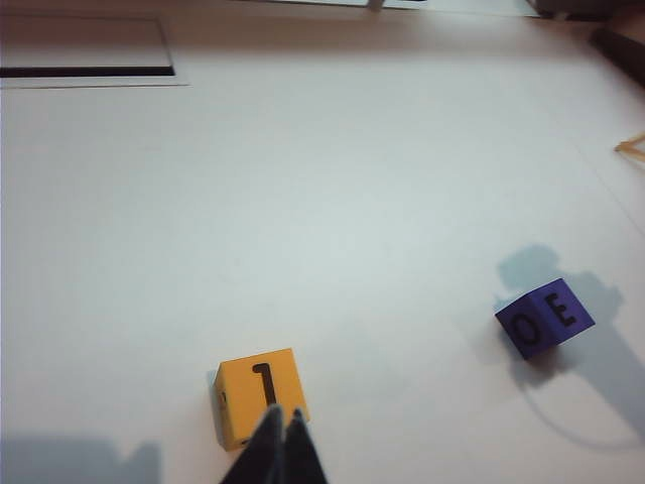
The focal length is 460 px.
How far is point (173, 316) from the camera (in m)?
0.370
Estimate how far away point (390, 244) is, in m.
0.474
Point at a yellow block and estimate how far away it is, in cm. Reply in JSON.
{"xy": [252, 388], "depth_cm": 30.8}
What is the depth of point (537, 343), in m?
0.427
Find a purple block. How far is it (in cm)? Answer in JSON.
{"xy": [544, 318], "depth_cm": 41.5}
